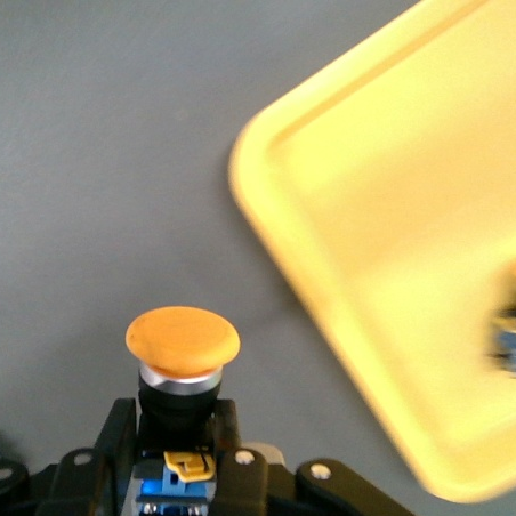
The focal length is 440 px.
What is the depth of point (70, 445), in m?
0.345
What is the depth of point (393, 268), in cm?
29.6
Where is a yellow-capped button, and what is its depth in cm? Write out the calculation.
Pixel: (182, 341)
Opposite edges: (126, 341), (239, 341)
Size in pixels = 239 − 126 = 113 px
Physical size ≈ 3.8 cm
Distance from the camera = focal length × physical size ÷ size in pixels = 440 × 3.8 ÷ 113 = 14.8 cm
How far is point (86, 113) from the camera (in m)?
0.255
